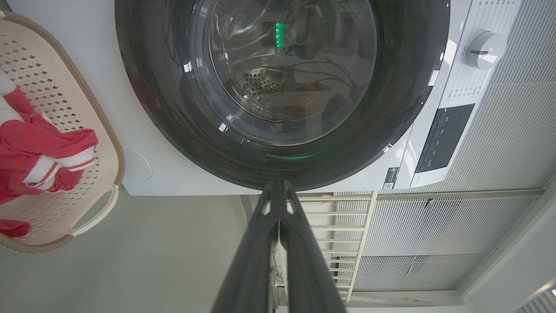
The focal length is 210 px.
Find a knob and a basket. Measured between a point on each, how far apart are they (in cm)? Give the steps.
Knob: at (487, 47), depth: about 31.4 cm
Basket: at (43, 213), depth: about 30.4 cm
Offset across the image: about 72.8 cm
Depth offset = 31.4 - 30.4 = 1.0 cm
Distance = sqrt(offset across the image^2 + depth offset^2) = sqrt(72.8^2 + 1.0^2) = 72.8 cm
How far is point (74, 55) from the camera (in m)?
0.342
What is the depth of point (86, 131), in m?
0.256
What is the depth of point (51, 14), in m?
0.308
